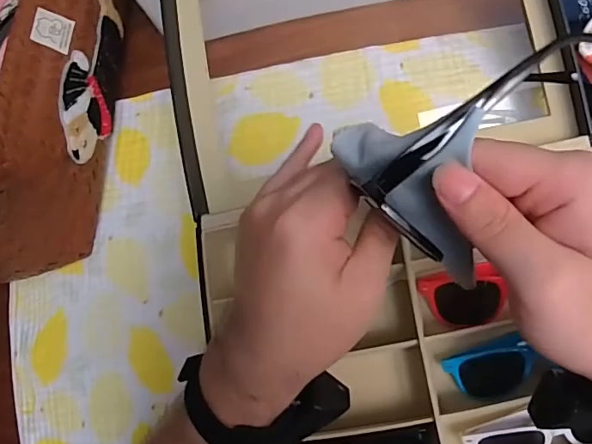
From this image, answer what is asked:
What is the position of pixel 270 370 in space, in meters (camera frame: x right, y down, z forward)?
(-0.014, 0.073, 0.256)

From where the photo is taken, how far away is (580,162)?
17.5cm

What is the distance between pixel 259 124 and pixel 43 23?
0.798 ft

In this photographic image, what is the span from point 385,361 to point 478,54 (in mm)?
294

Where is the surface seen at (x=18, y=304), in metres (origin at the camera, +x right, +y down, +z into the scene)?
(-0.325, 0.091, 0.542)

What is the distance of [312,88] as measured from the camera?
500 mm

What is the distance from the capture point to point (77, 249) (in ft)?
1.717

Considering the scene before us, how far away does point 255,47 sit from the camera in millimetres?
550

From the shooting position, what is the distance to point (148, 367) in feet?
1.511

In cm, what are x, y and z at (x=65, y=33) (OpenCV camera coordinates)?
(-23.5, -17.7, 46.1)

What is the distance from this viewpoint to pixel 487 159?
19.3cm

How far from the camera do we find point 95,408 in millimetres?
473

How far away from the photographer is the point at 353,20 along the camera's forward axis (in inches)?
20.06

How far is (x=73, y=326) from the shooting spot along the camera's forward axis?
50.9 centimetres
